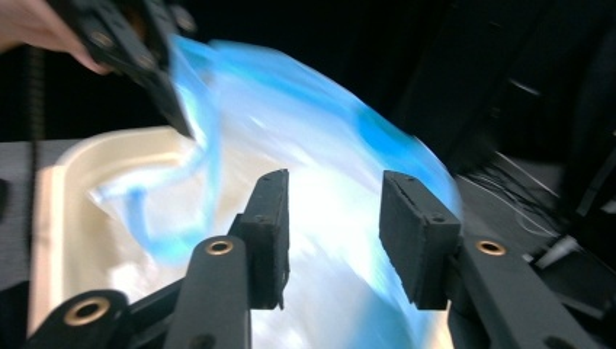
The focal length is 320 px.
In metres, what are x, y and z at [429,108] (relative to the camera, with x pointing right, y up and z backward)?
(0.648, 0.353, -1.663)

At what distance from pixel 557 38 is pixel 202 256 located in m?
1.776

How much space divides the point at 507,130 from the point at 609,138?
444mm

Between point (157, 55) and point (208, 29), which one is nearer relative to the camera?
point (157, 55)

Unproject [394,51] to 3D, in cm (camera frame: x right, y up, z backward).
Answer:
(43.7, 61.5, -156.4)

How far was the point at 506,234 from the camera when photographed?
1.719m

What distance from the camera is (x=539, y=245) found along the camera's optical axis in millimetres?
1727

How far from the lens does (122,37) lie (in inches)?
7.39

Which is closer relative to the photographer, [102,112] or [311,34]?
[102,112]

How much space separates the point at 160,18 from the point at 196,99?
5.5 cm

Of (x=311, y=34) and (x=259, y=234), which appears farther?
(x=311, y=34)

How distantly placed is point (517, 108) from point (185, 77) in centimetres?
189.0

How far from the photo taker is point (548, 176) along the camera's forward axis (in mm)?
2026

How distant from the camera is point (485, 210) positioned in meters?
1.849

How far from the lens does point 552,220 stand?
75.62 inches

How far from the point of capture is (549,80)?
152.9 centimetres

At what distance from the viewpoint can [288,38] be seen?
140.9 centimetres

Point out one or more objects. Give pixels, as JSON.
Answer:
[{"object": "bag", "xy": [327, 218]}]
